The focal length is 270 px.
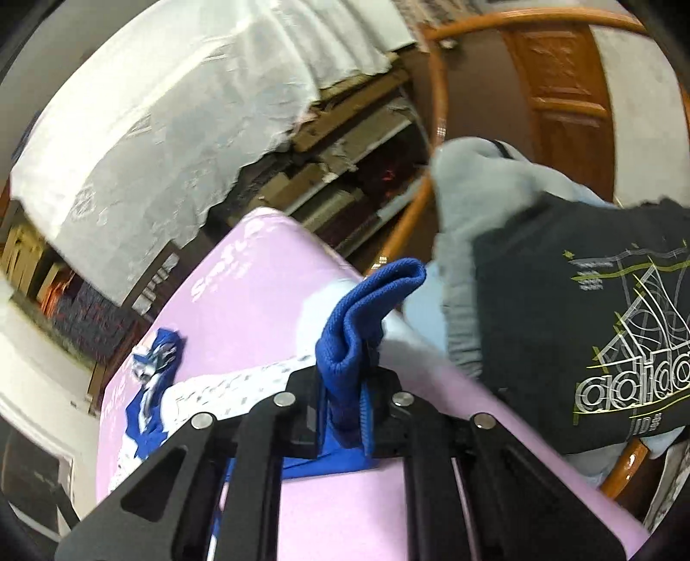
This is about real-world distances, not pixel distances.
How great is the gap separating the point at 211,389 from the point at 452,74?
127.0 centimetres

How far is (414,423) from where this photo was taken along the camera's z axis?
2.57 inches

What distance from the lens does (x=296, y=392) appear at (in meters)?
0.08

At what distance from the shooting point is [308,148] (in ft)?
3.43

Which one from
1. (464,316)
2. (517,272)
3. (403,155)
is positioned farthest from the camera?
(403,155)

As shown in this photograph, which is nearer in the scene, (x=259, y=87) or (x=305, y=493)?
(x=305, y=493)

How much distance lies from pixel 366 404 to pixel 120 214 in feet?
4.21

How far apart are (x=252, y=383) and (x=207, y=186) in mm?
1018

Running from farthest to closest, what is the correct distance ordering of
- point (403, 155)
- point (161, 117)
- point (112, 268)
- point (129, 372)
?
point (403, 155)
point (112, 268)
point (161, 117)
point (129, 372)

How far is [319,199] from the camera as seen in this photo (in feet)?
4.26

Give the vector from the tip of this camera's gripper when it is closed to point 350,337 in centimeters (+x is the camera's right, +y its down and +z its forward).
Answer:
(0.2, -1.9, -4.2)

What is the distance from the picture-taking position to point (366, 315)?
94 millimetres

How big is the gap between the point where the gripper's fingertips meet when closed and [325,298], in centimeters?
15.5

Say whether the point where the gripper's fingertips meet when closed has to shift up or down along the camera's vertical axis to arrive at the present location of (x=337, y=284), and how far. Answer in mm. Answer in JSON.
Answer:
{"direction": "up", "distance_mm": 37}

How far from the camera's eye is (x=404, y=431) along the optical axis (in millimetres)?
67

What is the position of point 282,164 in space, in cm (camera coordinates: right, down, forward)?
(-26.4, -54.3, 110.5)

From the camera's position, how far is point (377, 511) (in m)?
0.12

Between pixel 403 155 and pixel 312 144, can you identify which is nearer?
pixel 312 144

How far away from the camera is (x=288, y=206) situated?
3.993 ft

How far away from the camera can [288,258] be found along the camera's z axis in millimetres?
390

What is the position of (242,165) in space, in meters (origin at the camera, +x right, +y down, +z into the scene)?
(-0.420, -0.510, 1.009)

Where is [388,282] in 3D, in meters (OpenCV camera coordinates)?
(0.016, -0.001, 0.090)

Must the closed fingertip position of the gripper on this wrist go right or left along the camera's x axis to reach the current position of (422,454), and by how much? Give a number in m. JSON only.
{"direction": "right", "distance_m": 0.019}

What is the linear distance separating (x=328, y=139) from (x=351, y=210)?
0.43 m

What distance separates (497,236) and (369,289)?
0.23 meters

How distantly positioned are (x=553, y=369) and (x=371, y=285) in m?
0.18
